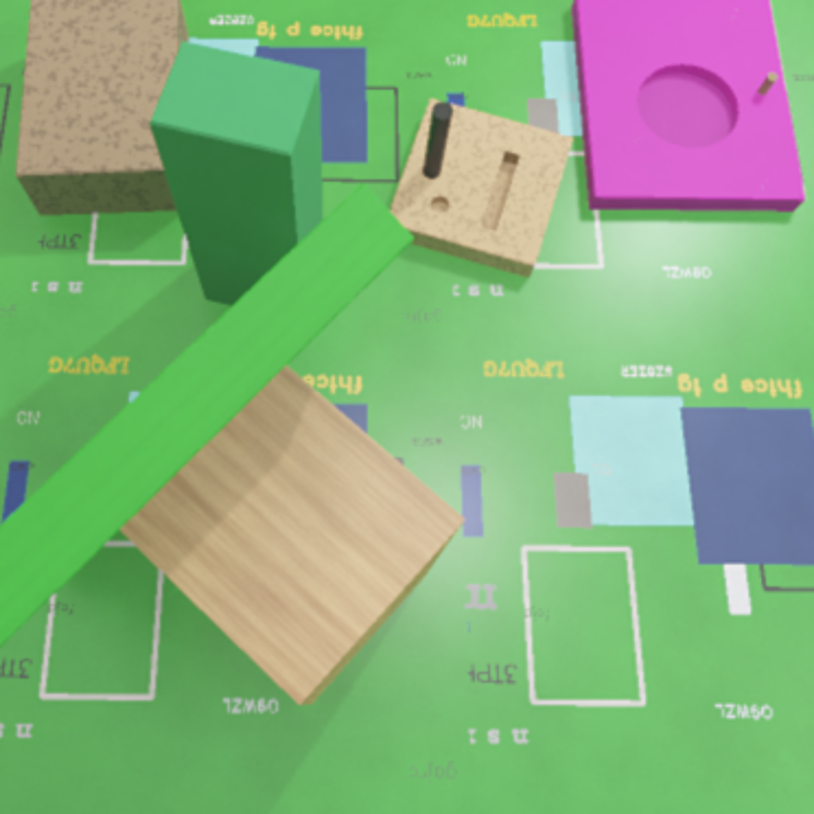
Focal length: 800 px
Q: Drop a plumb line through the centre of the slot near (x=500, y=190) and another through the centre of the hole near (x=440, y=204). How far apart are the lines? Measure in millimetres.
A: 28
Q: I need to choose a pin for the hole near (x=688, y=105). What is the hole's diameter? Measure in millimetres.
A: 46
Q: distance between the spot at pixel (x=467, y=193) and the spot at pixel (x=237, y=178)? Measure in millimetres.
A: 132
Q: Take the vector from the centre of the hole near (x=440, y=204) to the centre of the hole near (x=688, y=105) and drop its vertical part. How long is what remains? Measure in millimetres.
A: 125
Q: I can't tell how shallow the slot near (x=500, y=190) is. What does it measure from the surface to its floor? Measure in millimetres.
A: 7
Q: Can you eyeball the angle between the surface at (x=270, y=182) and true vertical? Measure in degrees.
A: 0
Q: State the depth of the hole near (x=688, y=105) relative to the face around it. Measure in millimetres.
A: 6
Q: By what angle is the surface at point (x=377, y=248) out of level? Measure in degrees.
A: 21
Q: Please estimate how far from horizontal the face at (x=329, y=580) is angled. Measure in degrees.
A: 0
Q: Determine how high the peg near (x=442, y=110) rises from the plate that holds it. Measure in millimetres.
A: 38
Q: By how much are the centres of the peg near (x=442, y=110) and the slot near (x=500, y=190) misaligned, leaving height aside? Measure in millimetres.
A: 31
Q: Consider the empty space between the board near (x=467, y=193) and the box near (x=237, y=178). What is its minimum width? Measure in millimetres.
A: 29
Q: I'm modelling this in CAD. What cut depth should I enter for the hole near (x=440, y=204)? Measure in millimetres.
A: 4
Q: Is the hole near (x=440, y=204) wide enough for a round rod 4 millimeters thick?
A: yes
